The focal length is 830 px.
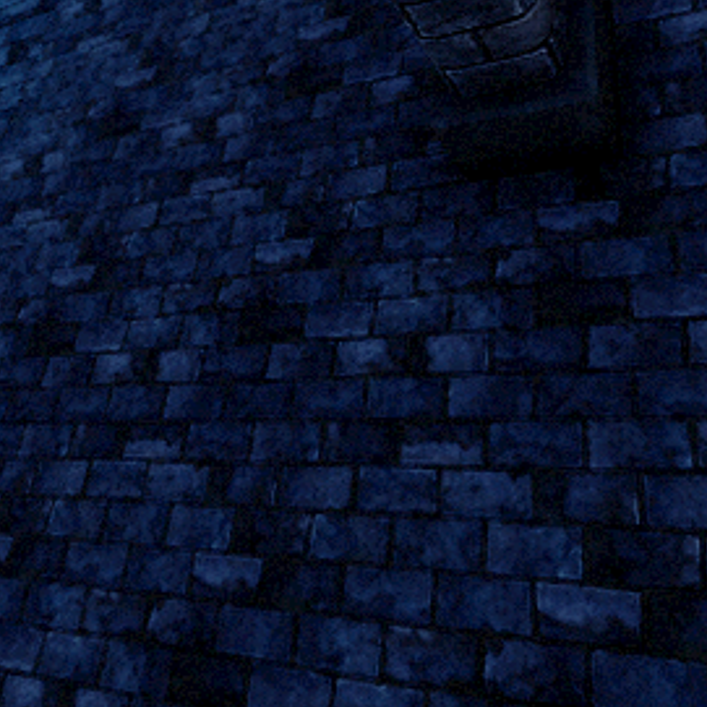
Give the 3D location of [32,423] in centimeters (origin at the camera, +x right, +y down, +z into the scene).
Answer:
(-175, 34, 469)

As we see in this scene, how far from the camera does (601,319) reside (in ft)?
11.2

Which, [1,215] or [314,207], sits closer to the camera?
[314,207]

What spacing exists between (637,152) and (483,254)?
0.80m

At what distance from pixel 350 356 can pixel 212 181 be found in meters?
1.52

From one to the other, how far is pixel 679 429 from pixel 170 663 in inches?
88.6

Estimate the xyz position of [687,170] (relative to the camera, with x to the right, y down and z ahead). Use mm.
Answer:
(1385, -773, 3436)

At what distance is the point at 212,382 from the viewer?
421cm

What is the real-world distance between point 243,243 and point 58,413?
4.43 feet

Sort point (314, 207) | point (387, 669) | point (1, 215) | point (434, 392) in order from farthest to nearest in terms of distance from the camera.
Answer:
point (1, 215), point (314, 207), point (434, 392), point (387, 669)

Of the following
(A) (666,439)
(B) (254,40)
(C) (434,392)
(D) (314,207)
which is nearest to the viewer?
(A) (666,439)

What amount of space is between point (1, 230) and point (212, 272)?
195 centimetres

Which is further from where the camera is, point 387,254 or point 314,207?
point 314,207

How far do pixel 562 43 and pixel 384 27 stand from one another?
161cm

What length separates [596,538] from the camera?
3179mm

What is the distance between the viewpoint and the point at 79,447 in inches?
176

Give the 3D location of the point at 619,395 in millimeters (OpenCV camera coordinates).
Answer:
(993, 122, 3291)

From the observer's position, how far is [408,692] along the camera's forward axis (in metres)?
3.32

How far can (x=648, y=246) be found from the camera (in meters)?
3.41

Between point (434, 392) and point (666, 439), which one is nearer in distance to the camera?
point (666, 439)

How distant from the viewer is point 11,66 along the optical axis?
20.7ft

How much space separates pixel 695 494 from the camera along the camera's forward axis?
3075 mm

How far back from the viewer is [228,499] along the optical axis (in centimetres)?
394
